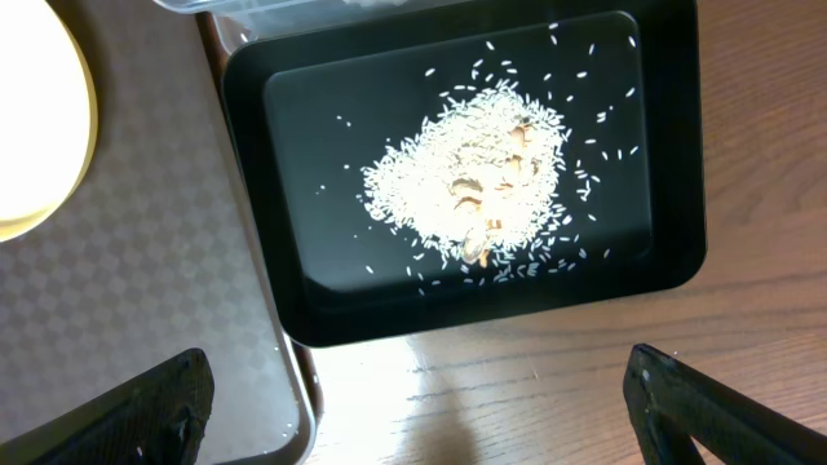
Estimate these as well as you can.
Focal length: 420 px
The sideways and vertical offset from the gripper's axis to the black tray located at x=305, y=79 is 0.07 m left and 0.05 m up.
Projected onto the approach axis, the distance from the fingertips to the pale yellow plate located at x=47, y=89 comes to 0.21 m.
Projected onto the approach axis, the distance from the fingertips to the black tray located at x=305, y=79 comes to 0.22 m.
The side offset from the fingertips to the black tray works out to 0.07 m left.
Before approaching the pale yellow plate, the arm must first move 0.24 m left and 0.04 m up.
